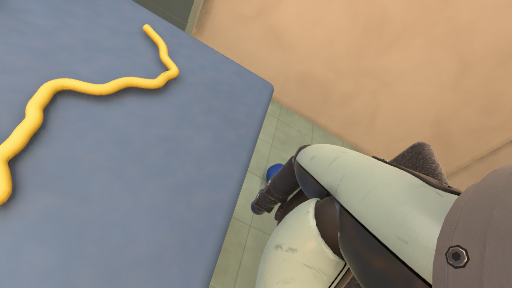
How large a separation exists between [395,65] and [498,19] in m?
0.588

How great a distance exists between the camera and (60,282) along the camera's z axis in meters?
0.336

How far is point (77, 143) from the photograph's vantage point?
1.521 feet

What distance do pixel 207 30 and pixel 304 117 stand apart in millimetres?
1090

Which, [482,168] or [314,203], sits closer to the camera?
[314,203]

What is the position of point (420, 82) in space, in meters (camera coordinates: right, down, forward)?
(1.227, -0.459, 1.895)

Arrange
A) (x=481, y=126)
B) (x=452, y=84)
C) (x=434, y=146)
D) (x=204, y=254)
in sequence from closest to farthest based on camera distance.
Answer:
(x=204, y=254)
(x=452, y=84)
(x=481, y=126)
(x=434, y=146)

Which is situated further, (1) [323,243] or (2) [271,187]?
(2) [271,187]

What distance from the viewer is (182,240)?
0.442m

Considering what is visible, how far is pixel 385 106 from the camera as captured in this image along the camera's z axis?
6.798 ft

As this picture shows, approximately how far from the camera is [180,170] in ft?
1.734

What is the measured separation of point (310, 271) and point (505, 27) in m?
2.277

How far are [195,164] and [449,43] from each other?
1.962 m

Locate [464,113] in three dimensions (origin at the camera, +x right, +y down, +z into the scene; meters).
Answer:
(1.618, -0.237, 1.972)

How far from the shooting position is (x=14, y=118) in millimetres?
440

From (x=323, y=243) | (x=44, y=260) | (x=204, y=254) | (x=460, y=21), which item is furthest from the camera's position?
(x=460, y=21)

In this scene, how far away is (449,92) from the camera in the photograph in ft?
6.222

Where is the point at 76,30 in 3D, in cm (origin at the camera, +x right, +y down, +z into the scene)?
(-45.7, -28.9, 64.7)

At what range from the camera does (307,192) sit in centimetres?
11.2

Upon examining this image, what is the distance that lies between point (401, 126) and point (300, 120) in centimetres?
84.7

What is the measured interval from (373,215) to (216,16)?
6.912 ft

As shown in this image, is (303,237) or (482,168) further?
(482,168)

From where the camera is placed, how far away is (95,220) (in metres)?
0.400
